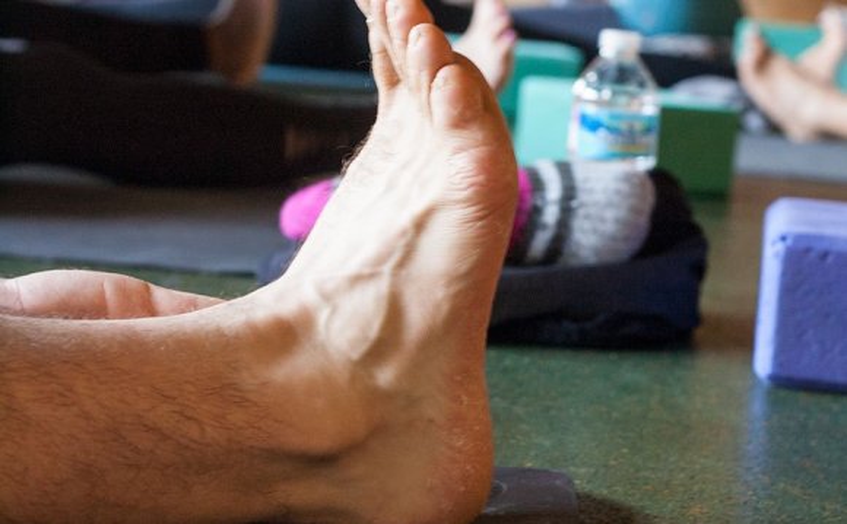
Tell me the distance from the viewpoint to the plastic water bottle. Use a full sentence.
Seen from the camera, the plastic water bottle lies at a depth of 5.2 feet.
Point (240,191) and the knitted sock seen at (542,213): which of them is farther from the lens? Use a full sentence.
When point (240,191) and the knitted sock seen at (542,213) are compared by camera distance, the farther is point (240,191).
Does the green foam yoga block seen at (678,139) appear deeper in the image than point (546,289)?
yep
